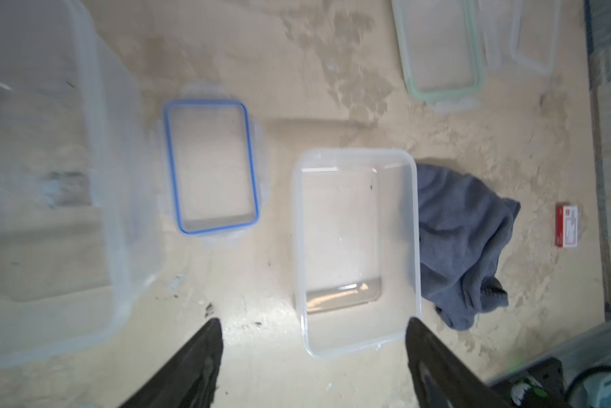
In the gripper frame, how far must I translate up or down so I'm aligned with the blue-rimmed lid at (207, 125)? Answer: 0.045 m up
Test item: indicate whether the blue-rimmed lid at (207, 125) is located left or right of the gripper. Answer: left
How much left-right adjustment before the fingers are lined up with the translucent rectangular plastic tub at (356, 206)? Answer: 0.052 m right
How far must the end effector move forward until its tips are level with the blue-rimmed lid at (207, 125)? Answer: 0.176 m
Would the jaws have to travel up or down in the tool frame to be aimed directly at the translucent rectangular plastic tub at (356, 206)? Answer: down
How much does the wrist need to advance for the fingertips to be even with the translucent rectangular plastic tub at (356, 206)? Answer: 0.190 m
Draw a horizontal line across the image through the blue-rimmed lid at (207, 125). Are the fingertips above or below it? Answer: below
